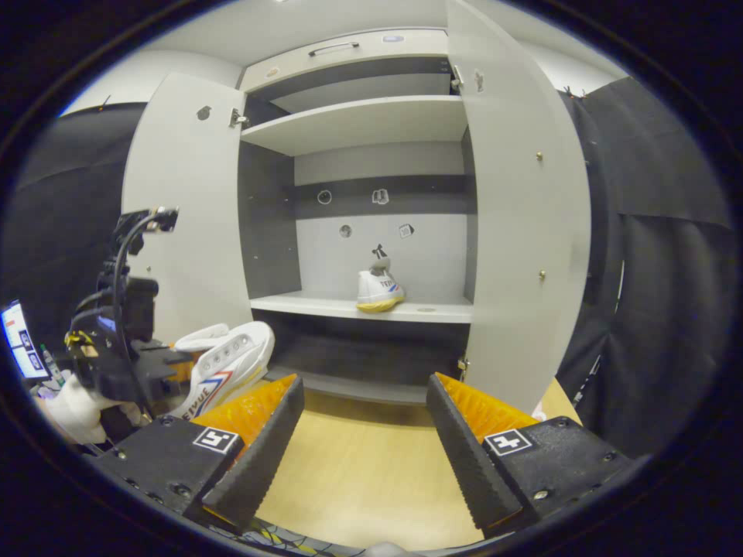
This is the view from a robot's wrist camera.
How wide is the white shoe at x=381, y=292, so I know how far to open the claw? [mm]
69 mm.
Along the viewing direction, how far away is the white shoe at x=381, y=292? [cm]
40.5 cm.
